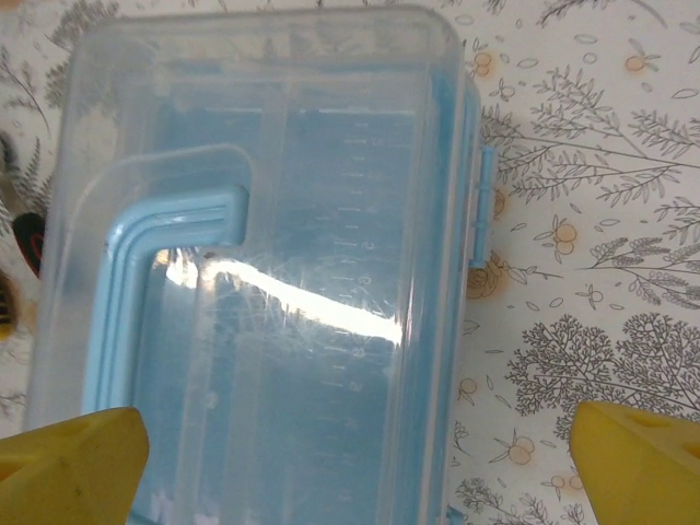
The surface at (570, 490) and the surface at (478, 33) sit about 10.1 inches from each other.
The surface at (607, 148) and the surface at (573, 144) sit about 0.7 inches from each other.
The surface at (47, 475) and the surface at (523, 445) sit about 8.7 inches from each other.
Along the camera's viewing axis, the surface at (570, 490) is 8.7 inches out.
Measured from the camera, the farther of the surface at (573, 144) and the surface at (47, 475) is the surface at (573, 144).
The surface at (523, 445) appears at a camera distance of 8.9 inches.
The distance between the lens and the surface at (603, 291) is 8.8 inches.
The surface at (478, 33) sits 9.6 inches from the camera.
